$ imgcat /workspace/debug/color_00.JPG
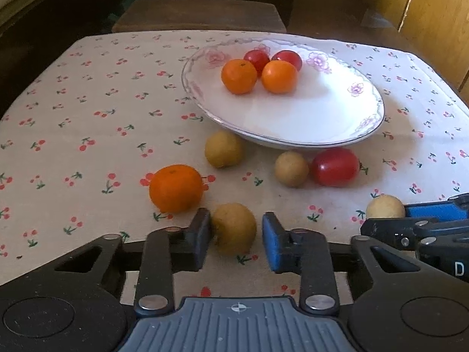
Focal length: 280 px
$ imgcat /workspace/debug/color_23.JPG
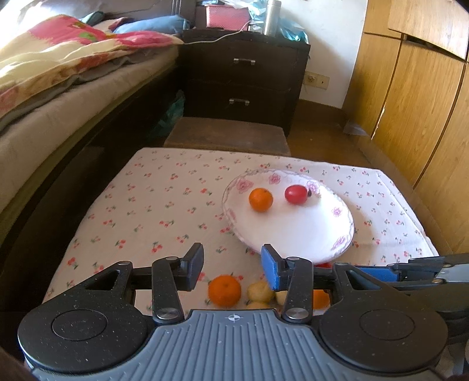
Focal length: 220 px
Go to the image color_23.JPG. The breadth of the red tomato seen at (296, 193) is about 36 mm.
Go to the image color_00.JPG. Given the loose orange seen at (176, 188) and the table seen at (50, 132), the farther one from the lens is the table.
